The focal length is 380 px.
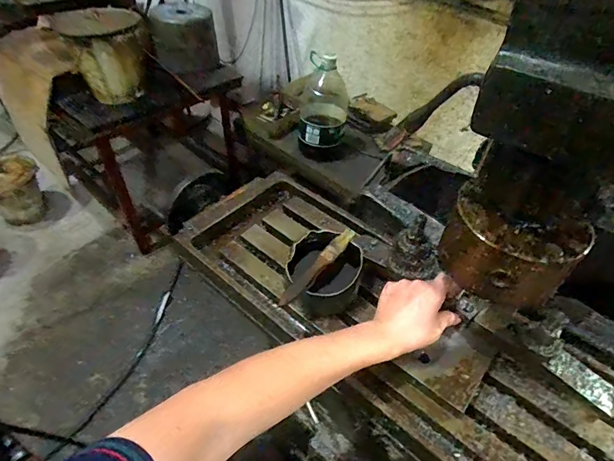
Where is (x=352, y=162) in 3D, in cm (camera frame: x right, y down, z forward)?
(19.1, -28.3, 160.4)

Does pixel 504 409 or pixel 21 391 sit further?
pixel 21 391

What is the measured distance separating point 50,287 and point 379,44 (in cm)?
182.5

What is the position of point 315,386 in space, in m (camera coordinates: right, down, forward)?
(0.008, 0.151, 0.372)

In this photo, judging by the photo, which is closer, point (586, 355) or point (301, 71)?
point (586, 355)

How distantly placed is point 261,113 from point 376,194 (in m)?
1.141

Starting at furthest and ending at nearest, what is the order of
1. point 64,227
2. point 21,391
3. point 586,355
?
point 64,227 → point 21,391 → point 586,355

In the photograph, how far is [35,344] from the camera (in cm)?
144.4

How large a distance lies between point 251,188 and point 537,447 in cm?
56.7

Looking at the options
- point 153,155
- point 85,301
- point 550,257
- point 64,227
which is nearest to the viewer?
point 550,257

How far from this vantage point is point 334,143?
4.974 ft

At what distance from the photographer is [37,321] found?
148.7 centimetres

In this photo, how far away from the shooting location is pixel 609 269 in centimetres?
60.7

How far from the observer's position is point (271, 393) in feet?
1.114

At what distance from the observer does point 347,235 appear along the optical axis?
1.795 feet

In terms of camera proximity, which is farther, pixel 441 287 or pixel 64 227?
pixel 64 227

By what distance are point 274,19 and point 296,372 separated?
6.891ft

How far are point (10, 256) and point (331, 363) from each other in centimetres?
183.6

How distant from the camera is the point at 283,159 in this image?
194.9 cm

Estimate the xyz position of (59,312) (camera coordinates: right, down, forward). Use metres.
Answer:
(-0.994, 0.331, 1.546)

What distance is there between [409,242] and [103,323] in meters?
1.492

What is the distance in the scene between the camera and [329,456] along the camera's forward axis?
22.34 inches

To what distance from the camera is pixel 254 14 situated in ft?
6.640
